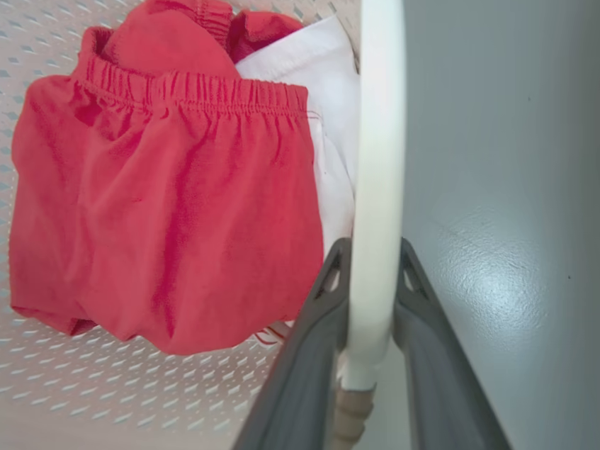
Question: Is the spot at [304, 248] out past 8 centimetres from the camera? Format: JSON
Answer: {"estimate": true}

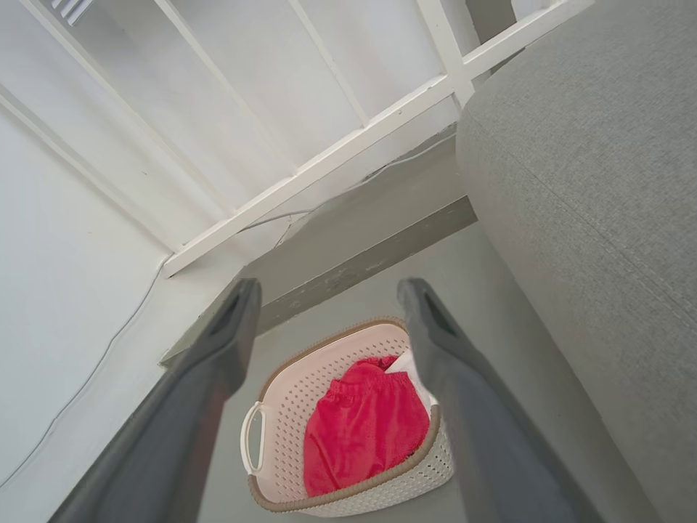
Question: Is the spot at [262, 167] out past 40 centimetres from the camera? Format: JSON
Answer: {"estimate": true}

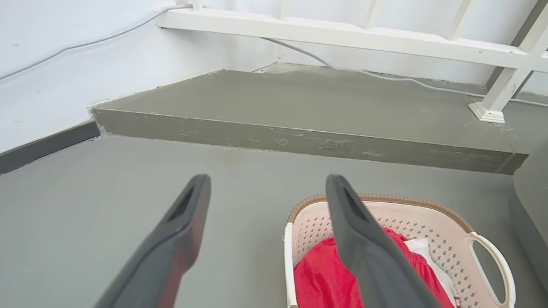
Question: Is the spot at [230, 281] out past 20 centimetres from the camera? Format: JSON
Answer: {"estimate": true}

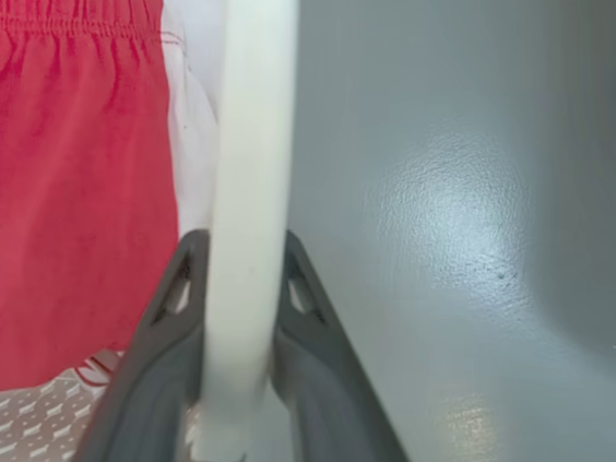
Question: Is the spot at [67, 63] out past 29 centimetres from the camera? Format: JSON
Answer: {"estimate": false}

